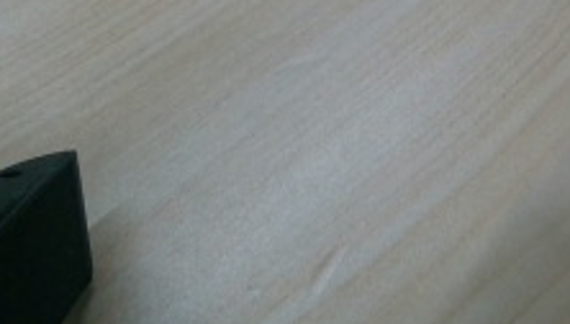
Operator: Please give distance of the spot at (x=481, y=294) from the spot at (x=237, y=153).
A. 10.7 centimeters
B. 5.1 centimeters
C. 2.4 centimeters
Robot: B.
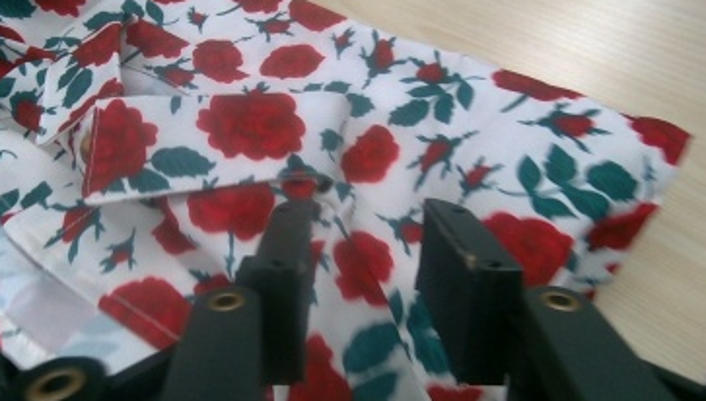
Operator: Please give distance of the spot at (x=277, y=298) from the spot at (x=102, y=176).
A. 26.1 centimeters
B. 119.0 centimeters
C. 12.2 centimeters
D. 55.7 centimeters
Robot: C.
